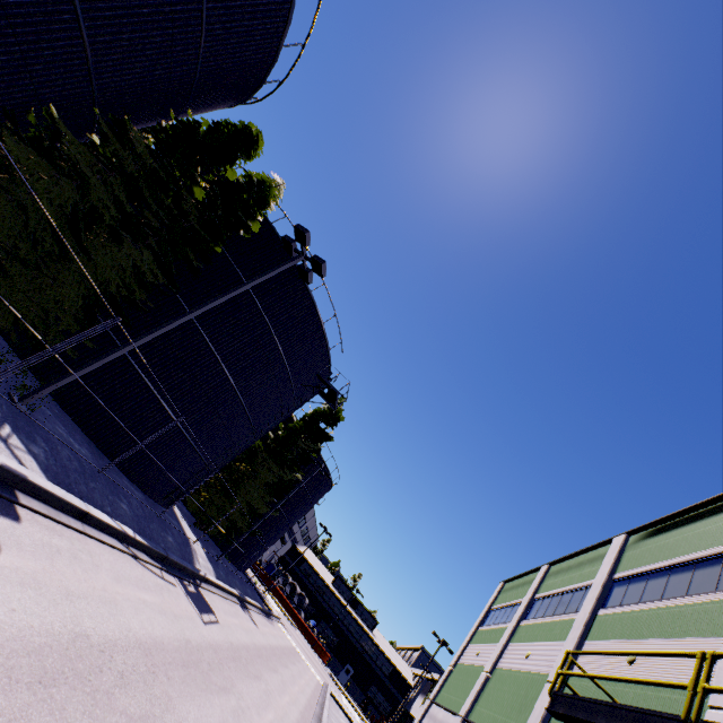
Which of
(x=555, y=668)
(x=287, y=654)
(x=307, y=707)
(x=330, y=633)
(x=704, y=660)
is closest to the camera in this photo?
(x=704, y=660)

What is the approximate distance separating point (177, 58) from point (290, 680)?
2700cm

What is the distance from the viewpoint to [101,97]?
1034cm

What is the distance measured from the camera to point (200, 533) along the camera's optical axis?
27.1 meters

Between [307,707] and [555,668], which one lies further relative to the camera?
[307,707]

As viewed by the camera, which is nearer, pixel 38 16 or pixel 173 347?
pixel 38 16

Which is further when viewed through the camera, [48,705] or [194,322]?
[194,322]

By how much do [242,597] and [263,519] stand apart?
648cm

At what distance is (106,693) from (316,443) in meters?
28.2

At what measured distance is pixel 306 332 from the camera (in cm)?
2081

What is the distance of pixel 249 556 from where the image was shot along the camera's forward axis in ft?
115

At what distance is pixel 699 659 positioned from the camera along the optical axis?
5141mm

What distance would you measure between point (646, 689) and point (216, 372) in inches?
754

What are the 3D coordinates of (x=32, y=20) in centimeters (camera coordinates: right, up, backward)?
(-702, 727, -771)

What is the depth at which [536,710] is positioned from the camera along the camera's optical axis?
13.8 meters

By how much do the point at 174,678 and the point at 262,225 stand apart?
18.1m

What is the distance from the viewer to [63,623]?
5.22m

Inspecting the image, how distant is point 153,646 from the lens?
7270 mm

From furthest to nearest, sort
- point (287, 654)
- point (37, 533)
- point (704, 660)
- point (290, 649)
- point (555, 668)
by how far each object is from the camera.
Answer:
point (290, 649), point (287, 654), point (555, 668), point (37, 533), point (704, 660)

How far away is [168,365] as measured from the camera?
16.3 metres

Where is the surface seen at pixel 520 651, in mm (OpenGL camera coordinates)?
(8308, -15167, -18922)

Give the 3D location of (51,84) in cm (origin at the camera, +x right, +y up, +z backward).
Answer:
(-780, 698, -909)

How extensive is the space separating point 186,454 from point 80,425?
16.3 feet
